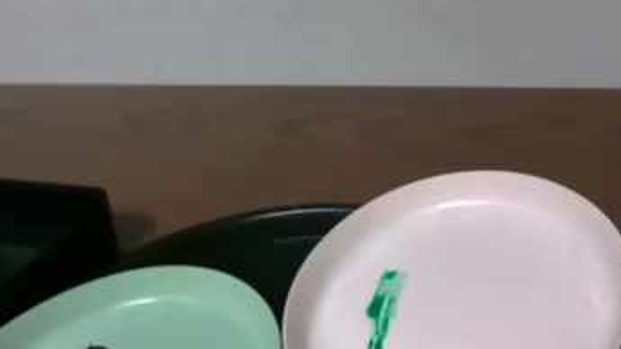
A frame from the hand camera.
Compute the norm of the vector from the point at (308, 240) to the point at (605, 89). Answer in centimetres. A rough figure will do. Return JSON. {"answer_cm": 34}
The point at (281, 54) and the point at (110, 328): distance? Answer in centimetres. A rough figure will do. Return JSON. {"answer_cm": 40}
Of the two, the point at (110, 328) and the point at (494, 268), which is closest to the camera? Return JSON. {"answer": "point at (494, 268)"}
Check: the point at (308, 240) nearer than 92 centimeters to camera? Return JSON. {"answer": true}
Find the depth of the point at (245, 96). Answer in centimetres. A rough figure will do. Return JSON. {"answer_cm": 68}
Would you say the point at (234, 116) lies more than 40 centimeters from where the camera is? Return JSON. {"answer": true}
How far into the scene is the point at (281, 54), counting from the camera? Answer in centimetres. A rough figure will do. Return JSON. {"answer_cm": 68}
